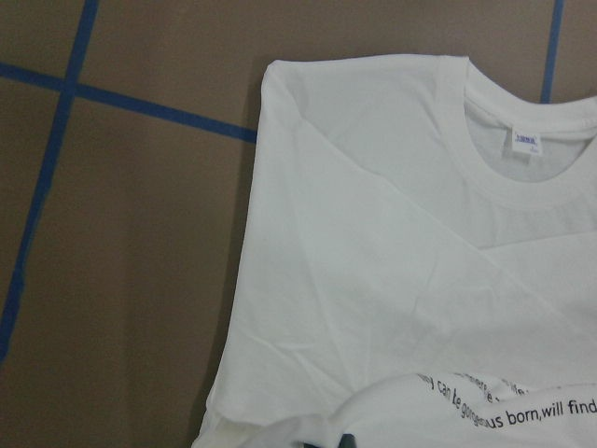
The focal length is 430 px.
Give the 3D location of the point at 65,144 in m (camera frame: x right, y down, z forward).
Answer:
(-0.172, -0.061, 0.319)

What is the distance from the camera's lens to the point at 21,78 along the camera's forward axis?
12.39 inches

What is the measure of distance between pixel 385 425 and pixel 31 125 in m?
0.311

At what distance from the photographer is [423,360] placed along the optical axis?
14.52 inches

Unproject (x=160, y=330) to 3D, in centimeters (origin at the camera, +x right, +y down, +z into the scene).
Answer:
(-10.4, 7.9, 32.8)

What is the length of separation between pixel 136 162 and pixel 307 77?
6.03 inches

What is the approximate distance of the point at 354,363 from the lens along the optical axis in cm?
35.6

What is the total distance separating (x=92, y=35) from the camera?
0.326 metres

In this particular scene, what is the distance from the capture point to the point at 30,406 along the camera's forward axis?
0.307 meters

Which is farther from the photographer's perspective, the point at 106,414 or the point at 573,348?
the point at 573,348

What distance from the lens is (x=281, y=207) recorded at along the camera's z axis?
34.8cm

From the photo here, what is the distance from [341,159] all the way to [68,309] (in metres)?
0.239

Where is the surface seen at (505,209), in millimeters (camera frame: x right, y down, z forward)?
(185, -15, 390)

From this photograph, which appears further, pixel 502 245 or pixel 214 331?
pixel 502 245

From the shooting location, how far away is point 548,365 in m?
0.391

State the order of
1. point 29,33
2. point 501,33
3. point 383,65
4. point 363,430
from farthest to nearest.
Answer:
point 501,33, point 383,65, point 29,33, point 363,430

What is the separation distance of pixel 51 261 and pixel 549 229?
42.0 centimetres

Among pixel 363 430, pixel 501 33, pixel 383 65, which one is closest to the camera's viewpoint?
pixel 363 430

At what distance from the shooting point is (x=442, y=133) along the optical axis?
1.255 feet

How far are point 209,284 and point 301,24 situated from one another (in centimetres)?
22.5

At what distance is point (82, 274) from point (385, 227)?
239 millimetres

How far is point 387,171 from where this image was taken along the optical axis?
369 mm

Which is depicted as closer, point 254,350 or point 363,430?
point 363,430
